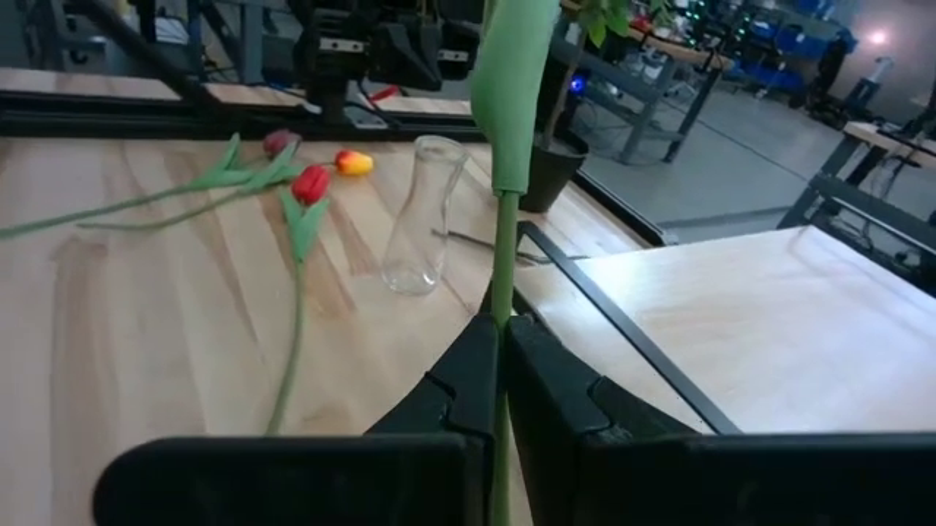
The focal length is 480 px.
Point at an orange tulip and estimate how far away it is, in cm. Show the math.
Location: (353, 162)
Endpoints: (335, 163), (373, 163)
Size in the image = 373 - 335 = 38 px
Physical size ~ 4.8 cm
Distance = focal length * physical size / size in the image = 480 * 4.8 / 38 = 60.6 cm
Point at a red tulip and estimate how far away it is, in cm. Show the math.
Location: (310, 184)
Endpoints: (296, 200), (326, 170)
Size in the image = sqrt((326 - 296)**2 + (200 - 170)**2) = 42 px
Physical size ~ 4.7 cm
Distance = focal length * physical size / size in the image = 480 * 4.7 / 42 = 53.7 cm
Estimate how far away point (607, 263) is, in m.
0.311
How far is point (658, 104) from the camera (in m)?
3.499
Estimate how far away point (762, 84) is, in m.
5.376
